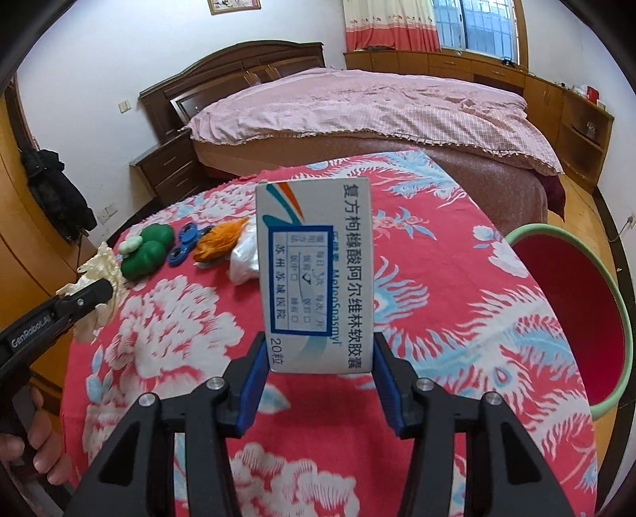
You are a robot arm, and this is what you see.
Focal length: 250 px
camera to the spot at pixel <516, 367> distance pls 11.8 centimetres
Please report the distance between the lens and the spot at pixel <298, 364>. 10.7 centimetres
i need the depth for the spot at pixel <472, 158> 49.8 centimetres
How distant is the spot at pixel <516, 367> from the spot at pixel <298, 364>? 14.7 centimetres
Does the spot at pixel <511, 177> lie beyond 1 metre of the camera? No
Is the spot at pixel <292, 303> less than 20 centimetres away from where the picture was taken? Yes
